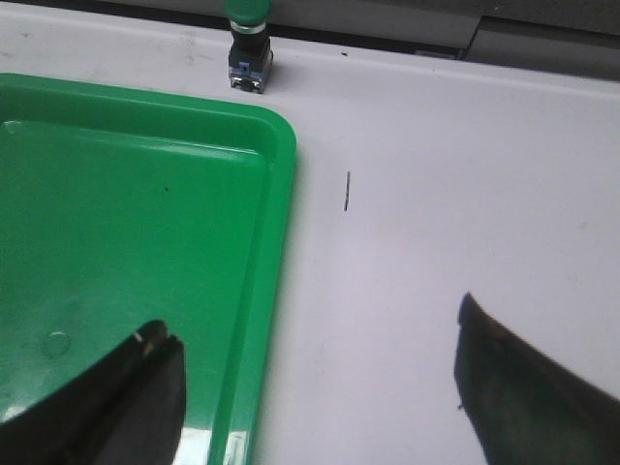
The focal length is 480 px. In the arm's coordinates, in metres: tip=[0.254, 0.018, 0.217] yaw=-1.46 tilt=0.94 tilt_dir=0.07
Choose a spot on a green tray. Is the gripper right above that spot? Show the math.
Green tray: at (145, 199)
Where the gripper would land: (302, 459)
Gap right in the image ≈ -0.116 m
Gap up in the image ≈ 0.175 m
Image right, in the arm's axes = (cos(yaw), sin(yaw)) = (cos(-1.46), sin(-1.46)) = (0.111, -0.994)
Image up, in the arm's axes = (-sin(yaw), cos(yaw)) = (0.994, 0.111)
Move = gap right × image right + gap up × image up = -0.116 × (0.111, -0.994) + 0.175 × (0.994, 0.111) = (0.161, 0.135) m
Target = tip + move = (0.254, 0.018) + (0.161, 0.135) = (0.415, 0.153) m
Length of the move = √(0.161² + 0.135²) = 0.210 m
Lined up (within 0.02 m)? 0.210 ≥ 0.02, so no
